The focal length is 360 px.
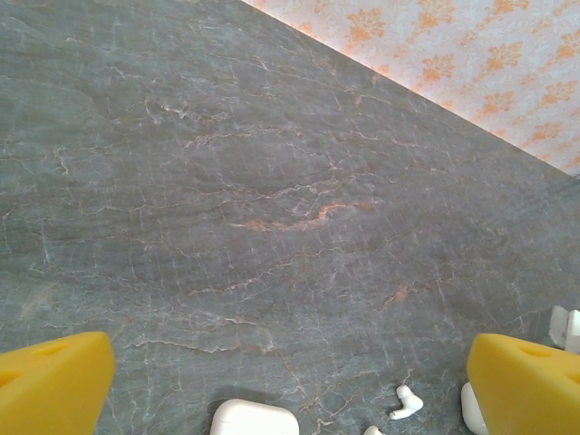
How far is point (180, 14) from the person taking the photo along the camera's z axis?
1.259ft

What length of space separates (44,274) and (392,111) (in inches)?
17.88

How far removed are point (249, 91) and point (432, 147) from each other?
0.940 ft

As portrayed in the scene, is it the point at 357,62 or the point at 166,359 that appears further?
the point at 357,62

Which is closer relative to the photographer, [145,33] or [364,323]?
[364,323]

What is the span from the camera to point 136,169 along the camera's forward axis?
0.28 metres

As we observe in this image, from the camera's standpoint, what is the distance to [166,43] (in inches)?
14.00

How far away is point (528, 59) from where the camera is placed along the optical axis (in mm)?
539

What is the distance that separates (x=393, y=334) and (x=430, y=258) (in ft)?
0.38

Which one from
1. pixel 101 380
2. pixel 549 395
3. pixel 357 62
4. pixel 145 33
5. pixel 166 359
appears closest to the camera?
pixel 549 395

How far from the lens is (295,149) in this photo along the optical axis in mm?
378

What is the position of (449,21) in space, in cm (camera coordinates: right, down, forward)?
(22.9, -27.4, 49.2)

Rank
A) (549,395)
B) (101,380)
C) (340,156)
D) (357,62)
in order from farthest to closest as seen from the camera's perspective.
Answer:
1. (357,62)
2. (340,156)
3. (101,380)
4. (549,395)

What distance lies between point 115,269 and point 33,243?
0.05 metres

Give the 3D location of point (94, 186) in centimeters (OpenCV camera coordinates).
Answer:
(-14.1, -2.4, 26.1)

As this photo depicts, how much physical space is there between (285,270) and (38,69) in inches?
10.05

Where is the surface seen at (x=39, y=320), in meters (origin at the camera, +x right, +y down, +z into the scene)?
(-0.147, 0.061, 0.211)

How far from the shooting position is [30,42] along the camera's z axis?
11.27 inches

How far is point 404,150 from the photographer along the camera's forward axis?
0.47 metres

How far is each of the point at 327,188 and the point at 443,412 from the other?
0.779 ft

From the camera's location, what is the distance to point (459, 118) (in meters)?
0.60

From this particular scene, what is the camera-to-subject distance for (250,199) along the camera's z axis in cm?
32.2
